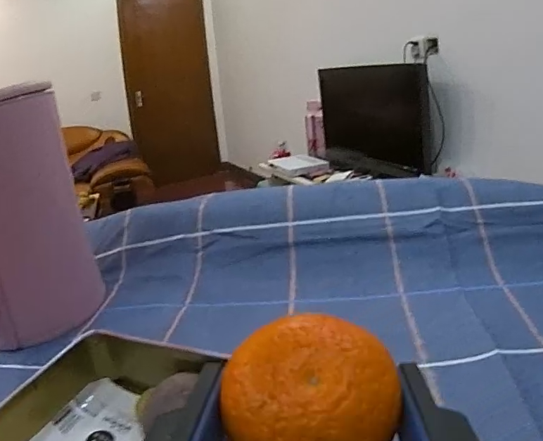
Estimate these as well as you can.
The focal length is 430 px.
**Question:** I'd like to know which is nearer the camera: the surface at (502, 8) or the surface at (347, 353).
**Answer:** surface at (347, 353)

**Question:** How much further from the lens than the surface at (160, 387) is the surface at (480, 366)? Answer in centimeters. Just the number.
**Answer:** 4.4

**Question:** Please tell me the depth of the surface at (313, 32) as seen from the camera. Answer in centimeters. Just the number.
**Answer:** 240.8

